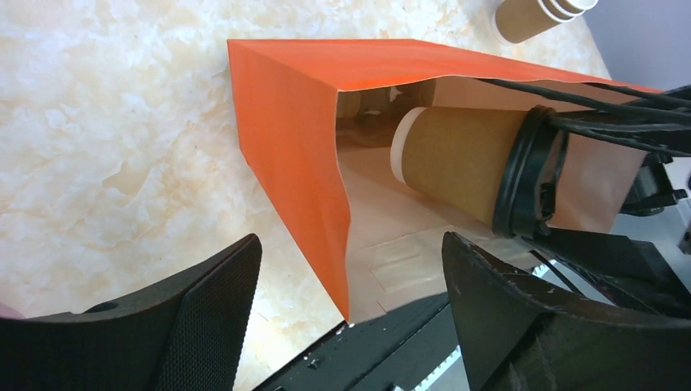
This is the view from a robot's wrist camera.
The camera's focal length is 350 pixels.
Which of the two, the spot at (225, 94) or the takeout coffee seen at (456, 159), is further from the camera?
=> The spot at (225, 94)
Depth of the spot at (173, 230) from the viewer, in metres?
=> 0.345 metres
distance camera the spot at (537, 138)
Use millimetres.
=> 195 millimetres
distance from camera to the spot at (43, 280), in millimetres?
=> 301 millimetres
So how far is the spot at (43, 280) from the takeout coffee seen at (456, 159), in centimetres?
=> 35.6 centimetres
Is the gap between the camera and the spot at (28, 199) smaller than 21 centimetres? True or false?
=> False
